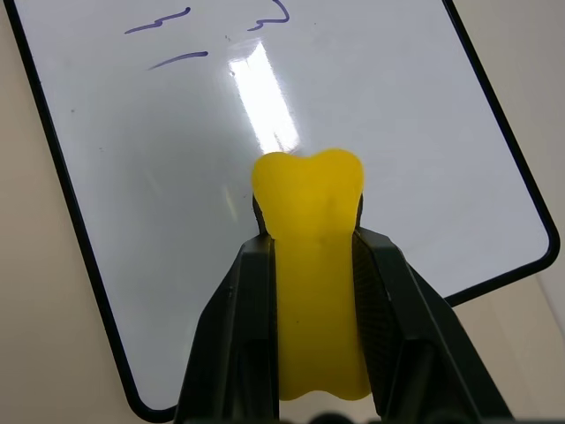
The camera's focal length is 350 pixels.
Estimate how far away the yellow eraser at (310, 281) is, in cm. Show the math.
Actual span: about 5.9 cm
Edge pixels: (307, 157), (314, 390)
Apparent span = sqrt((314 - 307)^2 + (390 - 157)^2) = 233 px
Distance = focal length * actual span / apparent span = 350 * 5.9 / 233 = 8.9 cm
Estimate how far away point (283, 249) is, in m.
0.090
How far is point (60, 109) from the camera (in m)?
0.176
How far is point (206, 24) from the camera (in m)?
0.183
